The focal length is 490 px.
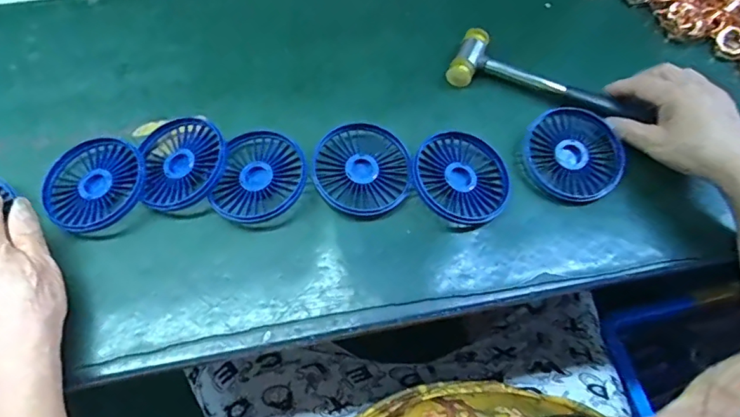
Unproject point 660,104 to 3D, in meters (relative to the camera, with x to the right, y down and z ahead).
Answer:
(0.248, -0.089, 0.429)

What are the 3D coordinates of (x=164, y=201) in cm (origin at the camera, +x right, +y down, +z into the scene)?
(-17.4, -0.6, 41.4)

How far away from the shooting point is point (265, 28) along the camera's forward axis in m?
0.509

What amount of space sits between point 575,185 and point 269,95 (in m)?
0.299

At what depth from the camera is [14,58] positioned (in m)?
0.479

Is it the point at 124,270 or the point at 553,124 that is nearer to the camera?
the point at 124,270

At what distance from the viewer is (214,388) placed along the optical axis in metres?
0.553

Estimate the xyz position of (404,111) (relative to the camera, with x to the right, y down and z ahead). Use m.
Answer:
(0.034, -0.096, 0.490)

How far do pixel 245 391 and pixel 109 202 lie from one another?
25.8 centimetres

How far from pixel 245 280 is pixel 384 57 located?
0.879 feet

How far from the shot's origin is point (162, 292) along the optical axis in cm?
39.3

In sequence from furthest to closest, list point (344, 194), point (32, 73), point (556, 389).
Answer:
point (556, 389)
point (32, 73)
point (344, 194)

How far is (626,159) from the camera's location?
1.469ft

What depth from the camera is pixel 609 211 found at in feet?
1.441

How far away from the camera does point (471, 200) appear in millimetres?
432

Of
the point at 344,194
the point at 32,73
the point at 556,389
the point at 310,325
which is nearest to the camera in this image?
the point at 310,325

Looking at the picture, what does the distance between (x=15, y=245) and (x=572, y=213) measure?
17.63 inches

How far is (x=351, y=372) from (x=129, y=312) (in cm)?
27.4

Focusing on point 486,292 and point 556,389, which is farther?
point 556,389

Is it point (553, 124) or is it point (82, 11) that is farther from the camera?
point (82, 11)

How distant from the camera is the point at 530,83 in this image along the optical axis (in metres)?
0.485

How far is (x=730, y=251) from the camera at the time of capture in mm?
437

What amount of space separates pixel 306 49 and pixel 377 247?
0.227 metres
